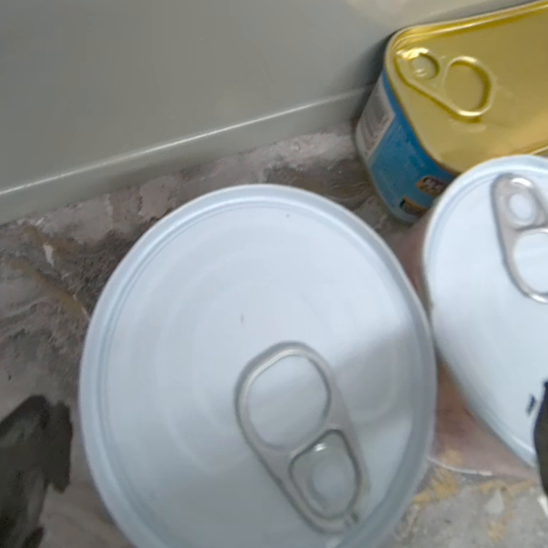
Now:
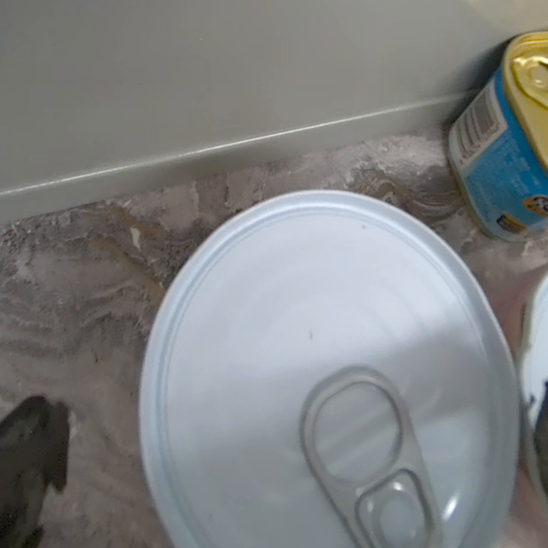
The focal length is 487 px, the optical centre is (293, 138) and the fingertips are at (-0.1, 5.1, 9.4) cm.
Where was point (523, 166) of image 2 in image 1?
[410, 150]
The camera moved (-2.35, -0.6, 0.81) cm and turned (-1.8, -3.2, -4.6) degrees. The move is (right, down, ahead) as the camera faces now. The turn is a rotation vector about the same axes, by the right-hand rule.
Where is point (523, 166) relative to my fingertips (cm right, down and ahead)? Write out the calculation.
In image 1: (410, 150)
Lens distortion: small
With the camera's turn undone = (410, 150) rotated by (1.8, 3.2, 4.6) degrees = (438, 145)
Shift in x = 438 - 523 = -85 px
Pixels from centre = 438 - 293 = 145 px
Depth = (focal length × move right - pixels from centre × move ahead) / shift = (487 × (-2.35) - 145 × 0.81) / (-85) = (-1144.45 - 117.45) / (-85) = -1261.9 / (-85) = 14.8 cm
Right of the camera = (x - centre x) × depth / focal length = (523 - 293) × 14.8 / 487 = 7.0 cm
Down from the camera = (y - centre y) × depth / focal length = (166 - 138) × 14.8 / 487 = 0.9 cm
Offset = (right, down, depth) - fingertips = (7.0, 0.9, 14.8) - (-0.1, 5.1, 9.4) = (7.1, -4.2, 5.4) cm
Between the fingers? no
